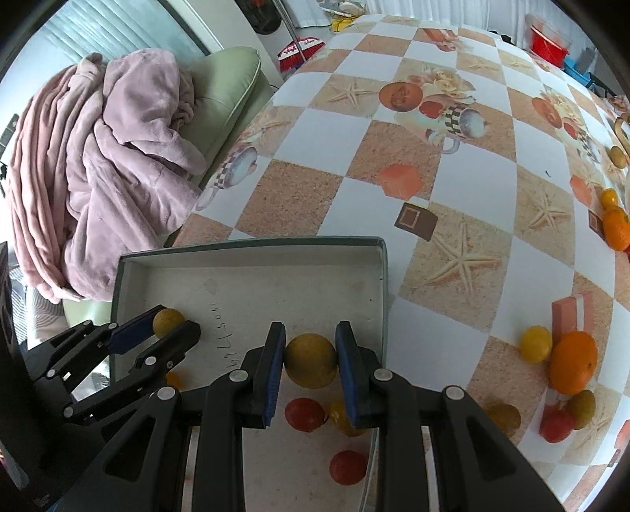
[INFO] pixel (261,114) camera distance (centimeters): 20
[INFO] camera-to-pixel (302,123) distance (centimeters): 19
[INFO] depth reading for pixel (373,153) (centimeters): 16
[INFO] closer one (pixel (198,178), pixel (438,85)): pixel (438,85)
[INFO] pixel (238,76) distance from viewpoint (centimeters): 46
